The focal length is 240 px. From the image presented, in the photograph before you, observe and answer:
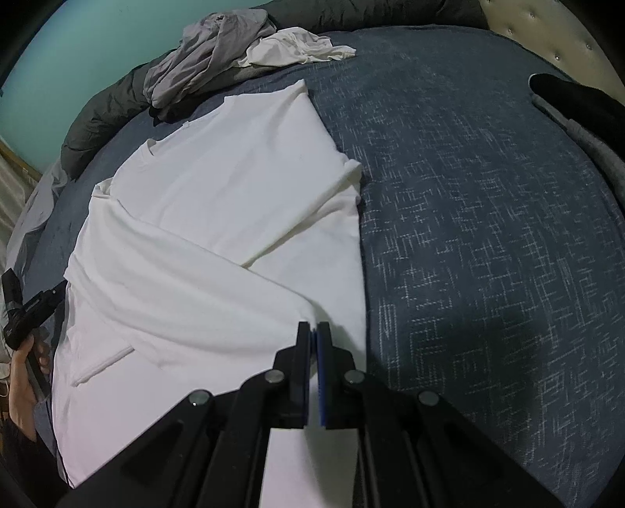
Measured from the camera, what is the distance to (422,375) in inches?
4.33

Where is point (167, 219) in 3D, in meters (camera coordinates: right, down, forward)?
(-0.159, -0.052, 0.226)

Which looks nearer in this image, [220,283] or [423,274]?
[423,274]

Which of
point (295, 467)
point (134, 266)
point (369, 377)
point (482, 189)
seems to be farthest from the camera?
point (134, 266)

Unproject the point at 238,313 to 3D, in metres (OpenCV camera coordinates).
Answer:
(-0.049, 0.031, 0.152)

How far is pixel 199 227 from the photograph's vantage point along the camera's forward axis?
20.6 cm

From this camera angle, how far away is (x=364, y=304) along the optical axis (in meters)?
0.136

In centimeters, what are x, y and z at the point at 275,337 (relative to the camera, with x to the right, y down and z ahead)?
(-2.2, 4.1, 13.8)

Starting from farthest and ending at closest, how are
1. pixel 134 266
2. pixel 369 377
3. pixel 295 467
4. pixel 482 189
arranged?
pixel 134 266
pixel 482 189
pixel 295 467
pixel 369 377

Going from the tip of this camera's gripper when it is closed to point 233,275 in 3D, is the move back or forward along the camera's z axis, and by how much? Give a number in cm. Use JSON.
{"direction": "forward", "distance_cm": 3.6}

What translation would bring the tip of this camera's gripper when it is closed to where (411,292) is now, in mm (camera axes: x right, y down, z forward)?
(58, -22, 7)

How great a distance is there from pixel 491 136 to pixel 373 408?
0.258 metres

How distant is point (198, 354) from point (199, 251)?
0.275ft

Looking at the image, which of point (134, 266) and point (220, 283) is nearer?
point (220, 283)

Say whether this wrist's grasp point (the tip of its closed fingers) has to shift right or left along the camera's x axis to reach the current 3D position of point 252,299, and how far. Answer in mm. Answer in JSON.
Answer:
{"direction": "left", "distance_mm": 40}

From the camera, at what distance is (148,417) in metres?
0.143

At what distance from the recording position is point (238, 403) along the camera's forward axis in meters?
0.067

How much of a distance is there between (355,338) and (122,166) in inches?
20.72

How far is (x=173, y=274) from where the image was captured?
0.184 metres

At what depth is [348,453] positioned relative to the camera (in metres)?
0.101

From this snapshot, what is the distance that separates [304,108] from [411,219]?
187 millimetres

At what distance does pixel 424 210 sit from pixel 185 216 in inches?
8.70

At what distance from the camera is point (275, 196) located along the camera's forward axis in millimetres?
189

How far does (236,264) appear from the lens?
6.73 inches

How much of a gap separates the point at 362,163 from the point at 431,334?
0.149 metres

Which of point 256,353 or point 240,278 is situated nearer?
point 256,353

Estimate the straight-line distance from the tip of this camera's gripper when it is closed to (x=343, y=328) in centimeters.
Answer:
1.7
